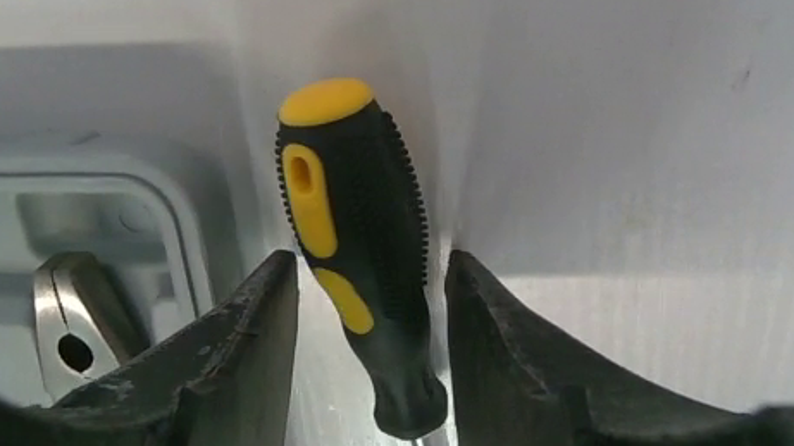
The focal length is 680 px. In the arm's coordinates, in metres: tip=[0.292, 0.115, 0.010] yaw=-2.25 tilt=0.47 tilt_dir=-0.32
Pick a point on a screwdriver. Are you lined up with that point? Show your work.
Screwdriver: pixel (348, 179)
Going straight down, the gripper lands at: (370, 263)
Gap right in the image ~ -0.001 m
Gap up in the image ~ 0.029 m
Image right, in the arm's axes = (cos(yaw), sin(yaw)) = (cos(-2.25), sin(-2.25)) = (-0.628, -0.778)
Image up, in the arm's axes = (-sin(yaw), cos(yaw)) = (0.778, -0.628)
Move = gap right * image right + gap up * image up = -0.001 * (-0.628, -0.778) + 0.029 * (0.778, -0.628) = (0.023, -0.017) m
Target = tip + move = (0.292, 0.115) + (0.023, -0.017) = (0.315, 0.098) m
Length of the move = sqrt(0.023**2 + (-0.017)**2) = 0.029 m
Lined up (within 0.02 m)? 0.029 >= 0.02, so no
